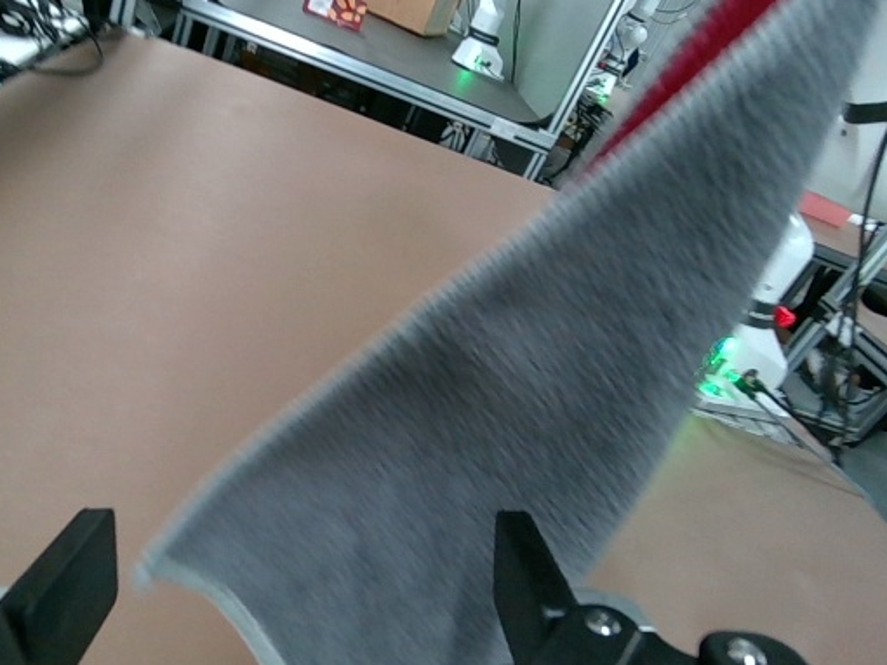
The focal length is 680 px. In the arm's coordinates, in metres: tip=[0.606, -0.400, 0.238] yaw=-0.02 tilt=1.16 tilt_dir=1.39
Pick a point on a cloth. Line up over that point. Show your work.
Cloth: at (531, 390)
Where the gripper would land: (292, 558)
Offset right in the image ≈ 0.038 m
Offset up in the image ≈ 0.011 m
Image right, in the arm's axes = (cos(yaw), sin(yaw)) = (cos(-0.02), sin(-0.02)) = (1.000, -0.020)
Image up, in the arm's axes = (-sin(yaw), cos(yaw)) = (0.020, 1.000)
Move = offset right * image right + offset up * image up = 0.038 * (1.000, -0.020) + 0.011 * (0.020, 1.000) = (0.038, 0.010) m
Target = tip + move = (0.606, -0.400) + (0.038, 0.010) = (0.644, -0.390) m
Length of the move = sqrt(0.038^2 + 0.010^2) = 0.039 m
Lined up before the move (within 0.02 m)? 0.039 >= 0.02, so no
